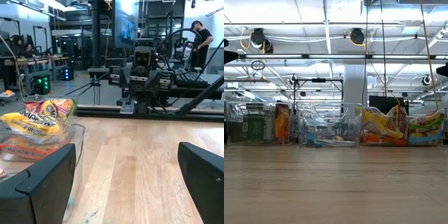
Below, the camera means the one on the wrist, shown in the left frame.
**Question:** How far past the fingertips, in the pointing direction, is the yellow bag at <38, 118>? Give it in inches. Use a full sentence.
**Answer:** In the pointing direction, the distance still to close between the jaws and the yellow bag at <38, 118> is 13.0 in.

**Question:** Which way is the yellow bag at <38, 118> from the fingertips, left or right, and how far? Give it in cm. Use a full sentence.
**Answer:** Seen from the wrist camera, the yellow bag at <38, 118> is offset from the fingertips by 16.8 cm to the left.

